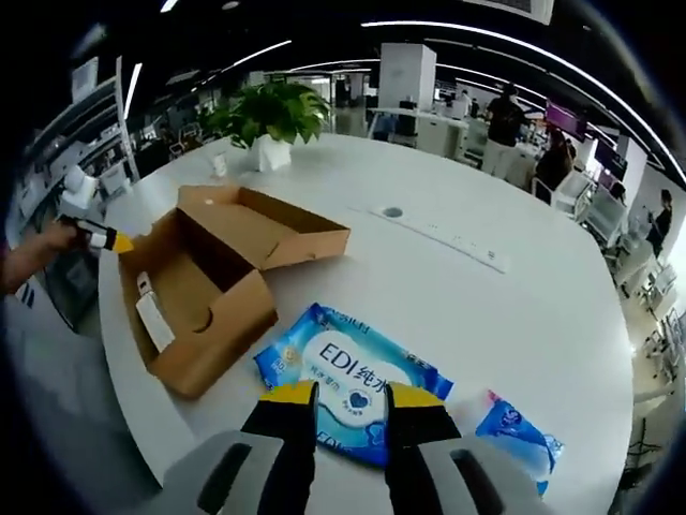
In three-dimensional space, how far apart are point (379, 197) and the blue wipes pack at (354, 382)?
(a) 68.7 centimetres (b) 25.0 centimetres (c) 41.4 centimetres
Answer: c
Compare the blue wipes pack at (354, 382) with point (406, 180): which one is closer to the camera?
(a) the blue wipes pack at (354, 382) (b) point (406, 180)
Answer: a
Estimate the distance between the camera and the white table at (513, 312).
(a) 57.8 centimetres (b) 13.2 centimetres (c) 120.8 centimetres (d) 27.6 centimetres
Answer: d
